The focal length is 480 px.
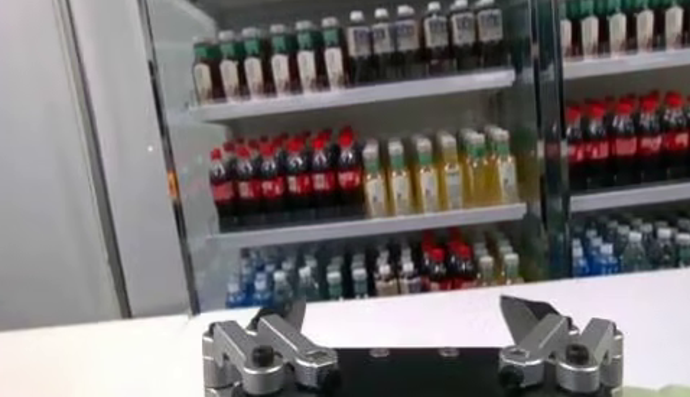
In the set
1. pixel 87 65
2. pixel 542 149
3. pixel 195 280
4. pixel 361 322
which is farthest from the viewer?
pixel 87 65

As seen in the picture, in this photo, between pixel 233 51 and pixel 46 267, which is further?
pixel 46 267

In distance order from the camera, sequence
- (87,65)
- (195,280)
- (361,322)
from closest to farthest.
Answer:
(361,322), (195,280), (87,65)

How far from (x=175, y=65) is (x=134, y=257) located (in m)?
1.05

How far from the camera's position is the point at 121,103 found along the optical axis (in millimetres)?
1937

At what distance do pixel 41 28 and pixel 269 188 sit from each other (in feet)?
4.28

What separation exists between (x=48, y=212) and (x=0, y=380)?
1.77 meters

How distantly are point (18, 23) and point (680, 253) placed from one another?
96.05 inches

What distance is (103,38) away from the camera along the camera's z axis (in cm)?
189.7

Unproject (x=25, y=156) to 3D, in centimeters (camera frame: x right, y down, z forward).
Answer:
(-130.3, -17.2, 201.8)

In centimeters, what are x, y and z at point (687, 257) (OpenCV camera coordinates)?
(94.1, 16.3, 124.1)

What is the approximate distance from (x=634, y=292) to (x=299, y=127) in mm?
1220

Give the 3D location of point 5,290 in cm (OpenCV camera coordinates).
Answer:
(-147.2, 40.0, 215.9)

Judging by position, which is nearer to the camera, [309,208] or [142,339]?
[142,339]

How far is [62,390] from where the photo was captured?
493mm

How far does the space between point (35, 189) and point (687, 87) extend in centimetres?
249.6

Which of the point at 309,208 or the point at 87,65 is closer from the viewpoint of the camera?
the point at 309,208

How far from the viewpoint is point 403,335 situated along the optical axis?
1.660ft

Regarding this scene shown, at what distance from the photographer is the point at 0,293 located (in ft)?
7.10

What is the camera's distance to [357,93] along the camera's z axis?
124.7cm

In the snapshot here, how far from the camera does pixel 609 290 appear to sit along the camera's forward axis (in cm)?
53.2

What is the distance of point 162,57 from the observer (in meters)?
1.27

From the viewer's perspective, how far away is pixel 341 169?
130.7 cm
